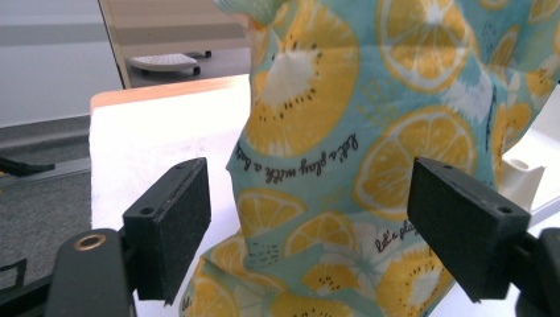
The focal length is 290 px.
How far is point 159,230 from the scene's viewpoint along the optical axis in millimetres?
67

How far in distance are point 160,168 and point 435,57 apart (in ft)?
1.031

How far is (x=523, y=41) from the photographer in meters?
0.175

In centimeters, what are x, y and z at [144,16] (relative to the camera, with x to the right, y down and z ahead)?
(-60.2, -63.3, 127.0)

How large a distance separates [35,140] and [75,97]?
0.275 m

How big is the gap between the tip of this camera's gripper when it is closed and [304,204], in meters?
0.012

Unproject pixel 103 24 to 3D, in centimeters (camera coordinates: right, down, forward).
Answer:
(-73.6, -56.0, 118.9)

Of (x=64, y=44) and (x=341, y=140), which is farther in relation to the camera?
(x=64, y=44)

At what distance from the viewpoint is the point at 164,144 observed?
0.378 meters

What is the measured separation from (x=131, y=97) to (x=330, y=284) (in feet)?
1.575

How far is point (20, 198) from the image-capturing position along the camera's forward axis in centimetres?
104.5

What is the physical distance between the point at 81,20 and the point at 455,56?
1453 mm

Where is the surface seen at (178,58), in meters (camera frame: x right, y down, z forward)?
(-0.664, -0.657, 1.889)

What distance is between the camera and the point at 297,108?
3.77 inches

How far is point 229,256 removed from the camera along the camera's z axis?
0.148 m

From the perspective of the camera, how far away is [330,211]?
0.395 feet

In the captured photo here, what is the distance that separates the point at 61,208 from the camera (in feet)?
3.369

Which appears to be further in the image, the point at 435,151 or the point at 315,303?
the point at 315,303

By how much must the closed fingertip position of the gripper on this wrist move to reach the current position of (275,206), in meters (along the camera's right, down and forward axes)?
(-0.012, 0.013, 0.002)

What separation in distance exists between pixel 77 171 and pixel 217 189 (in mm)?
1141

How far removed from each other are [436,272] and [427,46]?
0.108 m

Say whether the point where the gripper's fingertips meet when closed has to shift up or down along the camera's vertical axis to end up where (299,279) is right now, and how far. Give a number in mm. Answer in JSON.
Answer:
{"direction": "down", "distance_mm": 52}

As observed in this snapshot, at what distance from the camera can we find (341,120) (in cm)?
9.9

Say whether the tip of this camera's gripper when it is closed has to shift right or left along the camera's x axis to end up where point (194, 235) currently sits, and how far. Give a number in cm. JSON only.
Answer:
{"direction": "left", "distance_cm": 3.7}

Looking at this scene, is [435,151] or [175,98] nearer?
[435,151]

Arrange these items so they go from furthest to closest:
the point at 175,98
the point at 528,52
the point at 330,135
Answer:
the point at 175,98, the point at 528,52, the point at 330,135

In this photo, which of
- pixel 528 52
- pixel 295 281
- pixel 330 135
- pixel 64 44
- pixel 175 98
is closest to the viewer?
pixel 330 135
